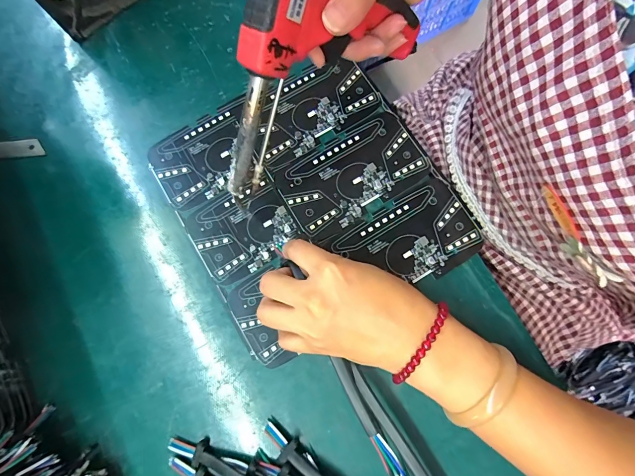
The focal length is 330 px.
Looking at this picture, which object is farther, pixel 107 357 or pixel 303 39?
pixel 107 357

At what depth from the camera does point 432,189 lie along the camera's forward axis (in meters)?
0.297

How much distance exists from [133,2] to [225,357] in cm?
37.3

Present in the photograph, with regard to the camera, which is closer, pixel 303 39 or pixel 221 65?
pixel 303 39

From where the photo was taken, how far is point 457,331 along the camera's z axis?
0.714 ft

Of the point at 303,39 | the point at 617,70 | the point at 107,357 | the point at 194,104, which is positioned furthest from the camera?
the point at 194,104

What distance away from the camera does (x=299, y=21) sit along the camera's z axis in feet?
0.655

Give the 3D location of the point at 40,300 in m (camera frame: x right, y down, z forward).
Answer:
(-0.244, 0.055, 0.294)

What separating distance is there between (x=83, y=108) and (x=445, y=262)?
14.67 inches

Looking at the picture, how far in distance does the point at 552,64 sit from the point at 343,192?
0.168m

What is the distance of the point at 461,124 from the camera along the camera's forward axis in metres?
0.388

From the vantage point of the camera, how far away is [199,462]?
259 millimetres

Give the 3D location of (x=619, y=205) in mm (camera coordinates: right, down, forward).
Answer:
(164, -17, 182)

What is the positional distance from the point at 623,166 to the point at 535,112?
0.200 feet

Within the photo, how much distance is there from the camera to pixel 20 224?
30.9 cm

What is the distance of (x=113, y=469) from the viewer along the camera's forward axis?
265 mm

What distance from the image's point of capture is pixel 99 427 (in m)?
0.270

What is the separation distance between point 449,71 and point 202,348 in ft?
1.484

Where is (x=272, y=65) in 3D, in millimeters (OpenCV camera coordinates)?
(-27, -105, 203)

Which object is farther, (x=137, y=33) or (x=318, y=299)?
(x=137, y=33)

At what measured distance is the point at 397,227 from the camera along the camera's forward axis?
0.293m

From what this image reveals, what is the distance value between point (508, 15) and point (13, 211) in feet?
1.418

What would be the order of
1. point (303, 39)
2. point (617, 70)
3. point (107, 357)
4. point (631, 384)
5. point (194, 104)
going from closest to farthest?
point (617, 70), point (303, 39), point (107, 357), point (194, 104), point (631, 384)
